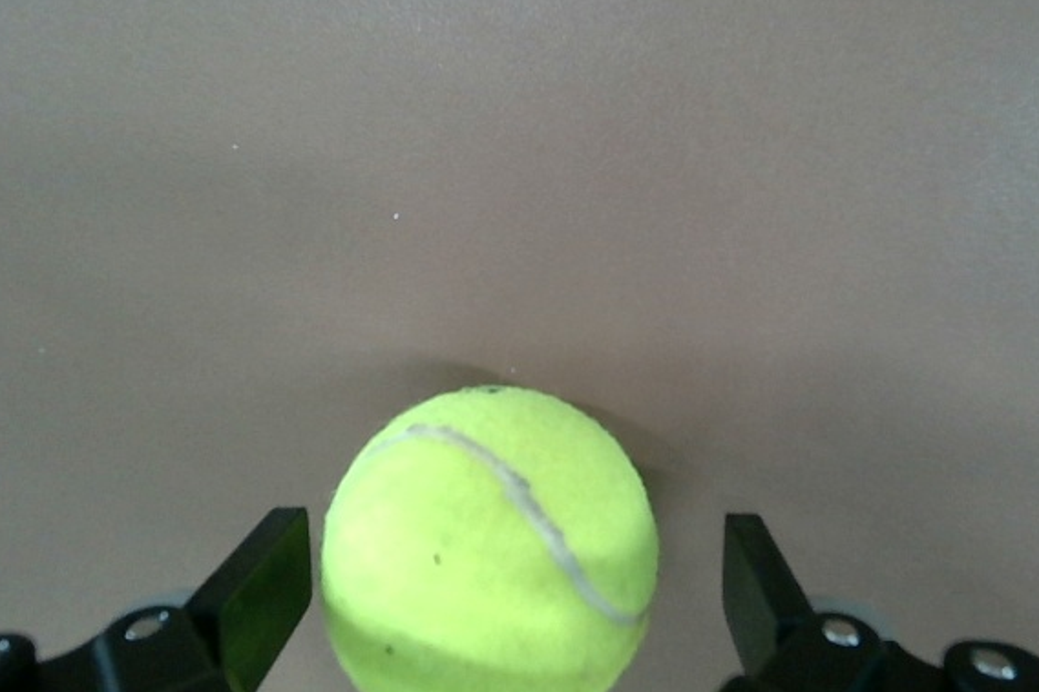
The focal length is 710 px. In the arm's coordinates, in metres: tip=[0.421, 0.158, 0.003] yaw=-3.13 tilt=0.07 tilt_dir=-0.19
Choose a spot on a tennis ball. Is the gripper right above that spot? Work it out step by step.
Tennis ball: pixel (490, 548)
Where the gripper would land: (522, 530)
Offset right in the picture: about -0.001 m
Offset up in the picture: about 0.015 m, after correcting for the viewing angle (in raw pixels, the point is below the landing spot)
Picture right, in the arm's axes = (cos(yaw), sin(yaw)) = (cos(-3.13), sin(-3.13)) = (-1.000, -0.012)
Picture up, in the arm's axes = (-sin(yaw), cos(yaw)) = (0.012, -1.000)
Move = offset right * picture right + offset up * picture up = -0.001 * (-1.000, -0.012) + 0.015 * (0.012, -1.000) = (0.001, -0.015) m
Goal = tip + move = (0.421, 0.158) + (0.001, -0.015) = (0.422, 0.143) m
Length of the move = sqrt(0.001^2 + (-0.015)^2) = 0.015 m
Lined up (within 0.02 m)? 0.015 < 0.02, so yes
